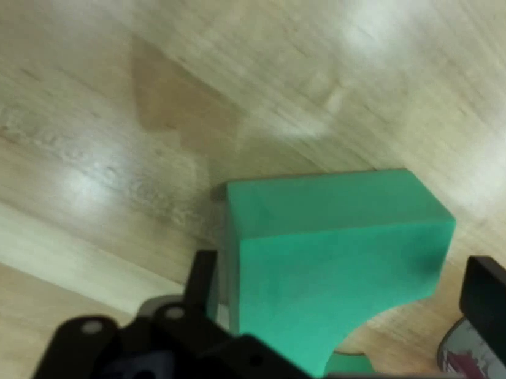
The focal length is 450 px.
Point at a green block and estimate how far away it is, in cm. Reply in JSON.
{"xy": [337, 243], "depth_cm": 14.5}
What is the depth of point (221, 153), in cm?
16.5
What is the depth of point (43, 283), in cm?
18.6
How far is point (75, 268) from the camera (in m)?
0.184
